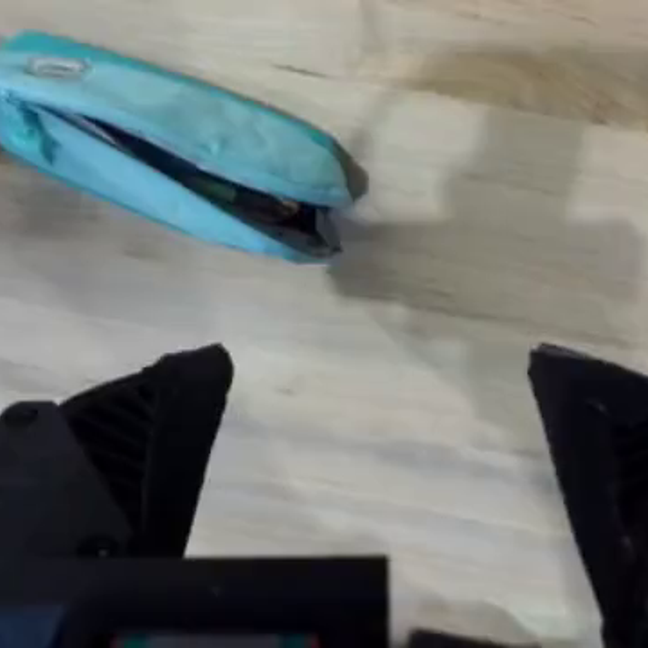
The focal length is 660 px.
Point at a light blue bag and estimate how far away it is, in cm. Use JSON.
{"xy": [146, 135], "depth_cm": 32.8}
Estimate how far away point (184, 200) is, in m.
0.354
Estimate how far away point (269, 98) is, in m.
0.409
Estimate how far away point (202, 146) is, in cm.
33.2
